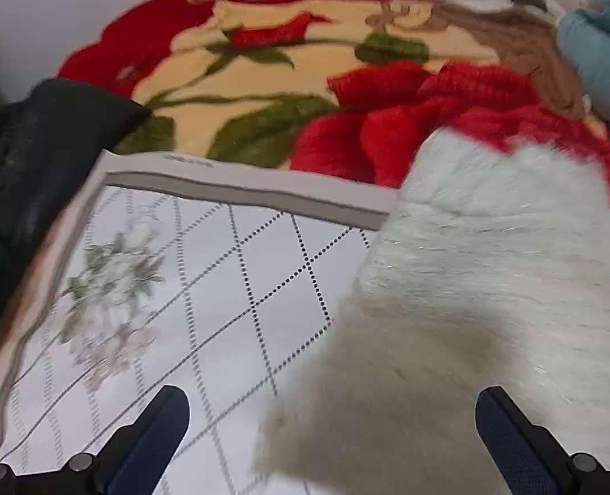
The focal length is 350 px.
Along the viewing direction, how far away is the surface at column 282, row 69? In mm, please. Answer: Approximately 489 mm.
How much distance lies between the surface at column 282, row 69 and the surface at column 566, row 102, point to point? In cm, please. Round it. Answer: It comes to 45 cm.
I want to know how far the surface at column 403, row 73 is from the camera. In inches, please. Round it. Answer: About 18 in.
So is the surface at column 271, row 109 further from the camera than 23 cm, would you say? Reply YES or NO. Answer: YES
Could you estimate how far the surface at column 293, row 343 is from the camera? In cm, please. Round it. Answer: Maybe 27 cm.
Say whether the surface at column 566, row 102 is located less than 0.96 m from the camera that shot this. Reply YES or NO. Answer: YES
